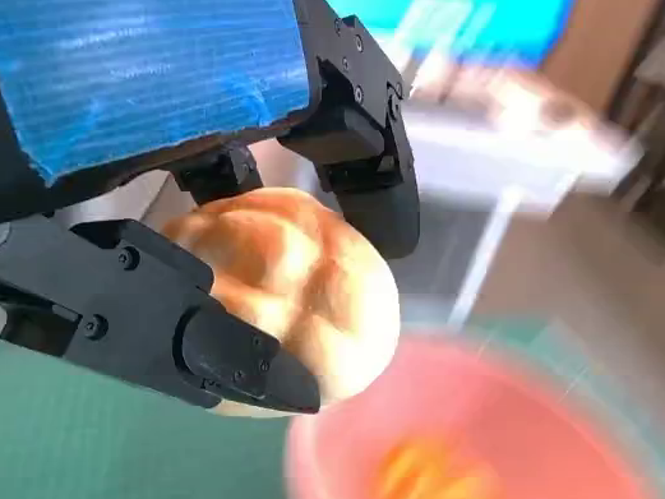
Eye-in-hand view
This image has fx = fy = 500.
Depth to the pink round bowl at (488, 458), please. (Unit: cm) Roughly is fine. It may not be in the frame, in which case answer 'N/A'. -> 30 cm
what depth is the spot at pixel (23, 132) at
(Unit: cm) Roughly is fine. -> 5 cm
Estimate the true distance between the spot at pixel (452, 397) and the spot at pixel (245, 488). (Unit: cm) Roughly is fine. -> 14 cm
